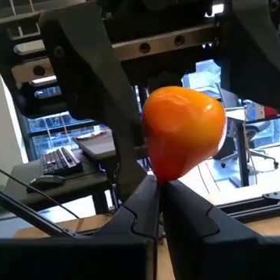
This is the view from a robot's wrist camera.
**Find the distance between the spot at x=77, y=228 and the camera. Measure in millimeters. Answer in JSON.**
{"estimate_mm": 669}

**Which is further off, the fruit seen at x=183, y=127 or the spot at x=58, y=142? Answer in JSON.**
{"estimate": "spot at x=58, y=142"}

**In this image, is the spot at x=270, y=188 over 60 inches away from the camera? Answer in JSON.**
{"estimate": false}

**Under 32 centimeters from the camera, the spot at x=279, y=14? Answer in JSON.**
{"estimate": true}

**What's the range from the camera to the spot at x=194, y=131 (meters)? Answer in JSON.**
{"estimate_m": 0.080}

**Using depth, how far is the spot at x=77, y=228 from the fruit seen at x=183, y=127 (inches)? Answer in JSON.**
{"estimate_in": 26.0}

